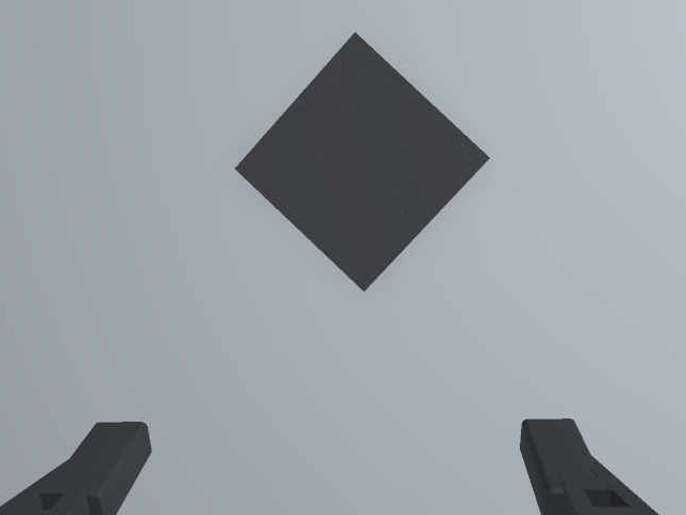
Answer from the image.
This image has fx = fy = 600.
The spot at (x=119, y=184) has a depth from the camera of 283 mm.
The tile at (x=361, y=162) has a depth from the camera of 259 mm.
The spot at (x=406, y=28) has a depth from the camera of 257 mm.
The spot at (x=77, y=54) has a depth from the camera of 282 mm.
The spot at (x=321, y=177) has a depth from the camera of 263 mm.
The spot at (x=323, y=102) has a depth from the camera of 260 mm.
